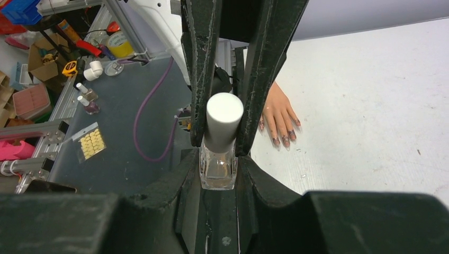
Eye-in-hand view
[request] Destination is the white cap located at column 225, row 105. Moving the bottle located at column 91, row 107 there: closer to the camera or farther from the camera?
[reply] Closer
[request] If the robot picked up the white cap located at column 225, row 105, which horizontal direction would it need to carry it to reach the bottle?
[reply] Left
